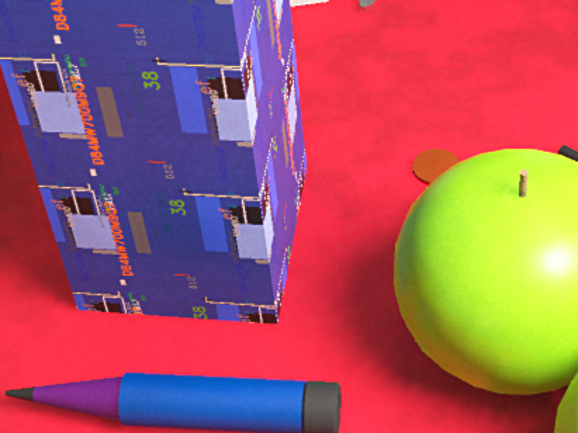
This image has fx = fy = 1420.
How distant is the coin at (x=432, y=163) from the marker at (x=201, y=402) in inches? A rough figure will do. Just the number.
6
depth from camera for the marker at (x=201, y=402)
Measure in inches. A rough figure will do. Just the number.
18
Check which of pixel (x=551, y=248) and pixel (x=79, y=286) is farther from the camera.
pixel (x=79, y=286)
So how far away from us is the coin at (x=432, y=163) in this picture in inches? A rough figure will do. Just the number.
22
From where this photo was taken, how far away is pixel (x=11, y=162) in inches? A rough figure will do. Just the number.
22
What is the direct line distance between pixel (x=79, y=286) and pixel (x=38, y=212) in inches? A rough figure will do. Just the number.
2
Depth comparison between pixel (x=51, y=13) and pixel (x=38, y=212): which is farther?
pixel (x=38, y=212)
